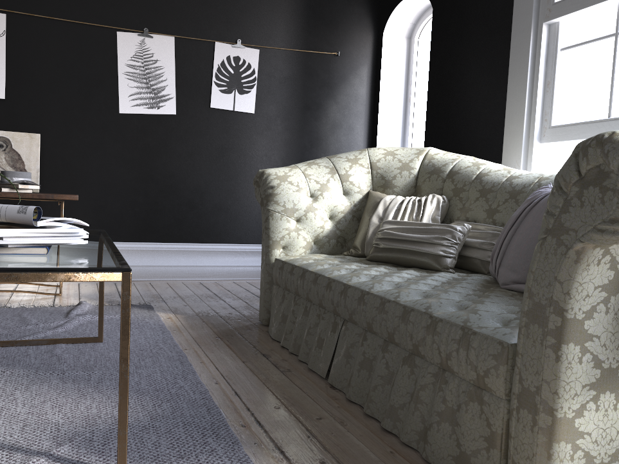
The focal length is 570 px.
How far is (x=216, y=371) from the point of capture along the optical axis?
8.11 ft

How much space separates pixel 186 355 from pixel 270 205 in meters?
1.08

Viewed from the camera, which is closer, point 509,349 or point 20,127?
point 509,349

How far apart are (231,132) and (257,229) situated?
0.91 meters

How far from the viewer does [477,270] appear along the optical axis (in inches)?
107

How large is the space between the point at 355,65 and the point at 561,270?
4.57 metres

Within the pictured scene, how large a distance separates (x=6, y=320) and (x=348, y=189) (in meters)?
2.11

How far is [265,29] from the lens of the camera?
518 cm

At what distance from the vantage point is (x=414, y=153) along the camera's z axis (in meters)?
3.57

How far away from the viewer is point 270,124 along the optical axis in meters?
5.26

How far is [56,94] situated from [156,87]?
79cm

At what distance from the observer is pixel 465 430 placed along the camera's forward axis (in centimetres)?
159

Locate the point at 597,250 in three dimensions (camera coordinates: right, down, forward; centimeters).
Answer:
(64, 4, 126)

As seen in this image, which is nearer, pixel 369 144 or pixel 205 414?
pixel 205 414

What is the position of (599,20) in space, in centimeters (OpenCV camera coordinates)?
(161, -118, 320)

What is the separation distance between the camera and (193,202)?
16.5 feet

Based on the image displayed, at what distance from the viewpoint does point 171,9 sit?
4.85 meters

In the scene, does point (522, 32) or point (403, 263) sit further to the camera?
point (522, 32)

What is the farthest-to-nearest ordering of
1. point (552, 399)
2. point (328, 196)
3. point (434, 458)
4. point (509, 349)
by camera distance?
point (328, 196), point (434, 458), point (509, 349), point (552, 399)

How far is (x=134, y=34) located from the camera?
4.76 m

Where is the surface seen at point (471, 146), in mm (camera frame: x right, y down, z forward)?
(1202, -636, 4244)

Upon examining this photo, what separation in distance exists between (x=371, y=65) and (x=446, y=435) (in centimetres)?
453

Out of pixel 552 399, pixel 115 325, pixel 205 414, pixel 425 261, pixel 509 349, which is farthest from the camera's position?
pixel 115 325
